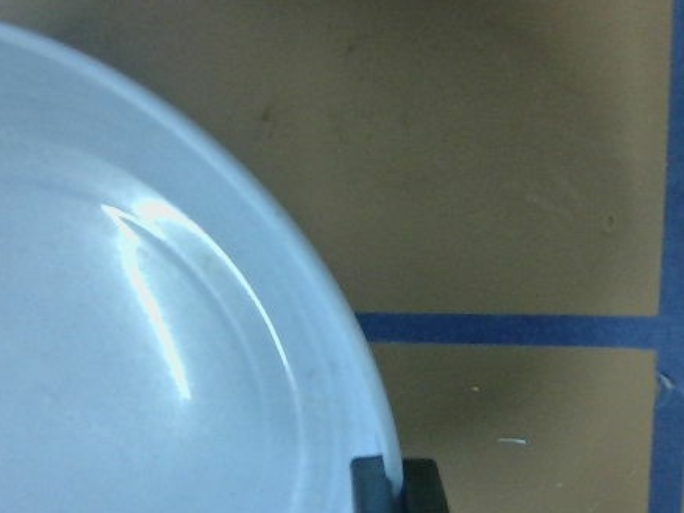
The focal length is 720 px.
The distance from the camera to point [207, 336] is 201 mm.
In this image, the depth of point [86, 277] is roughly 202 mm.
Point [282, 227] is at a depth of 181 mm.
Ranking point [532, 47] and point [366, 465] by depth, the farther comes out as point [532, 47].
